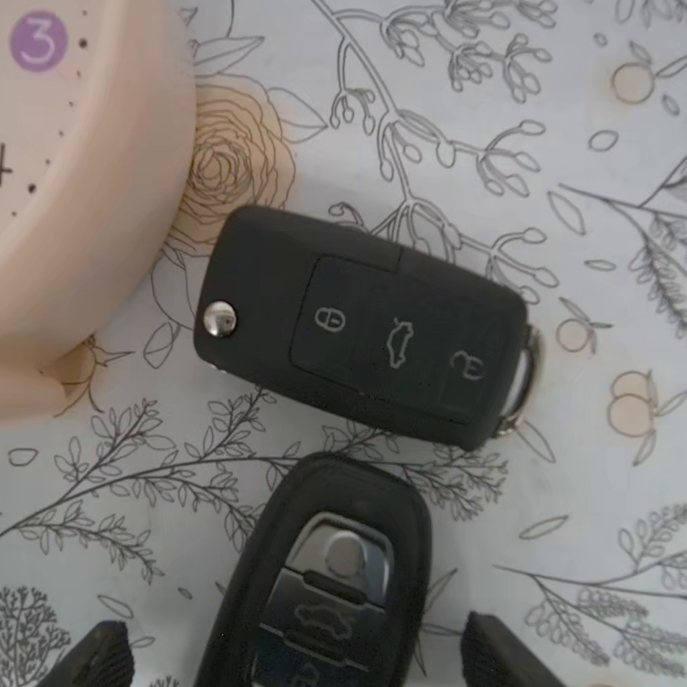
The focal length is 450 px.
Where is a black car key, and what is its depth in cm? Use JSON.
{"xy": [302, 675], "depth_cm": 8.7}
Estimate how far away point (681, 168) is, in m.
0.100
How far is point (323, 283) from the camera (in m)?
0.087
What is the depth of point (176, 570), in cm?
10.4
